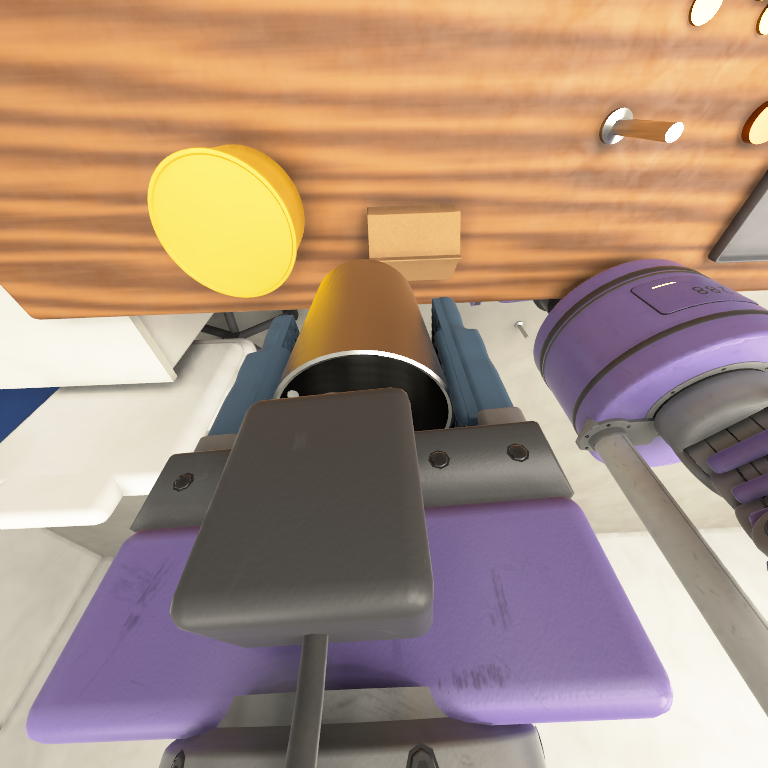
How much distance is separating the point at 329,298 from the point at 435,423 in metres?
0.067

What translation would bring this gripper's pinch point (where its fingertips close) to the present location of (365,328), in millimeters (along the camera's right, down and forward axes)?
(3, 10, -57)

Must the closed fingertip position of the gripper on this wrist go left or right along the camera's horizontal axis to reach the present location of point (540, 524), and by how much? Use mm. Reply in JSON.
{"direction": "right", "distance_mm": 38}

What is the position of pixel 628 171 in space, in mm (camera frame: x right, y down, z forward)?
(423, -368, 522)

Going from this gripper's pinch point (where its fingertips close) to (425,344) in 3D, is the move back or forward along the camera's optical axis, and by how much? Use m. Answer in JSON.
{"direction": "back", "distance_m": 0.047}

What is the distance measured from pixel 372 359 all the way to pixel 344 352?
9.2 cm

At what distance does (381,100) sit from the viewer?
0.450m

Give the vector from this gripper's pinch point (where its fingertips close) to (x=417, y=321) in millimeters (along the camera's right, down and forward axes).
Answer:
(23, 3, -35)

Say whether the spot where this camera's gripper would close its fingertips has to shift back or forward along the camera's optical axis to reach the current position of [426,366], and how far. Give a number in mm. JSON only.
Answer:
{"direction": "back", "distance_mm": 61}

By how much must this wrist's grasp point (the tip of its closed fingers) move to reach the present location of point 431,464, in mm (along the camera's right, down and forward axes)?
(20, 46, -87)

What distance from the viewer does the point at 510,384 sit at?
197.6 cm

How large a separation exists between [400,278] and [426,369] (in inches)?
2.88

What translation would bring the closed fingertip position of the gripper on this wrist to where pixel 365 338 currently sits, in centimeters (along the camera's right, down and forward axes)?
(0.4, 1.4, -6.2)

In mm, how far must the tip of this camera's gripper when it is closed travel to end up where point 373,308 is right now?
46

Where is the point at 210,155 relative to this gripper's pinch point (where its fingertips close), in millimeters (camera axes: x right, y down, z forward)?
(-213, -265, 230)

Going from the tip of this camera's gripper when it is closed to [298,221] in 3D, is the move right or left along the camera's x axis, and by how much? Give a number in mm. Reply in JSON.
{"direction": "left", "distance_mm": 131}

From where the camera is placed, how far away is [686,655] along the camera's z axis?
9.894 ft

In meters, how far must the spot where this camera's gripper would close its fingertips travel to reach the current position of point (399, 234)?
0.428

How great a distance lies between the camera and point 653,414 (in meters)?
0.508

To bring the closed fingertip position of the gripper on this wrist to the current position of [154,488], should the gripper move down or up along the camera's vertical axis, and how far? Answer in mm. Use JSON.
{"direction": "down", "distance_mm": 53}
